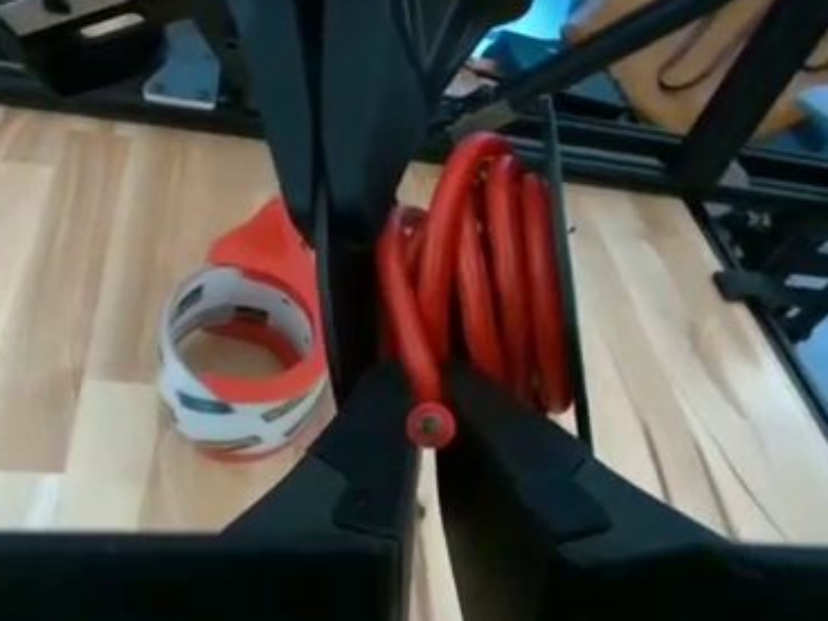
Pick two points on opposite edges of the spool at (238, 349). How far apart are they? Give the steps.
True size: about 11.3 cm
Endpoints: (224, 234), (252, 457)
Apparent size = sqrt((252 - 224)^2 + (457 - 234)^2) = 225 px
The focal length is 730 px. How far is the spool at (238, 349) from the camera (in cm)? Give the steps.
Distance from the camera = focal length * true size / apparent size = 730 * 11.3 / 225 = 36.7 cm
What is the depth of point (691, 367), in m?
0.472
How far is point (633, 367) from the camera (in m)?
0.460
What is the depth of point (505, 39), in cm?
65.8
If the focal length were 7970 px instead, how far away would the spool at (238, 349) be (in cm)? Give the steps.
Distance from the camera = focal length * true size / apparent size = 7970 * 11.3 / 225 = 400.3 cm
